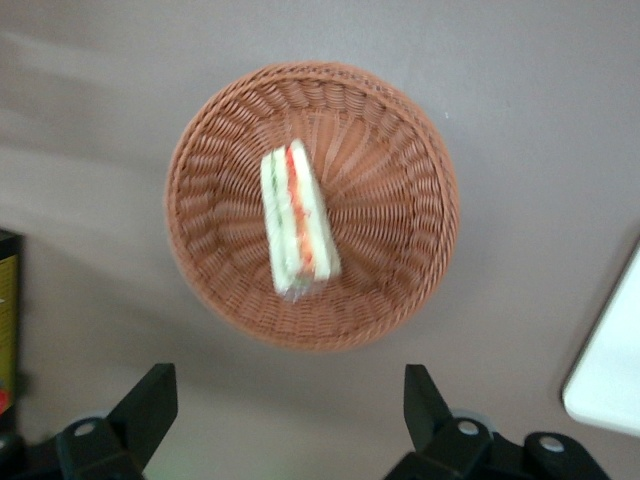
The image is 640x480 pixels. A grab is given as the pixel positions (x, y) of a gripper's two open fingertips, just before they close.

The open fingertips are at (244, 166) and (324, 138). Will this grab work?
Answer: No

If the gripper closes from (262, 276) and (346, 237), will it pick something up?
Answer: Yes

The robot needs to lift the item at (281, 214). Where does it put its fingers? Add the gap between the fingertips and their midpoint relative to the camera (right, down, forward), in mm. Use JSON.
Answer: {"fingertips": [[259, 265], [348, 243]], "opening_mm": 86, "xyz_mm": [-18, 9, 360]}

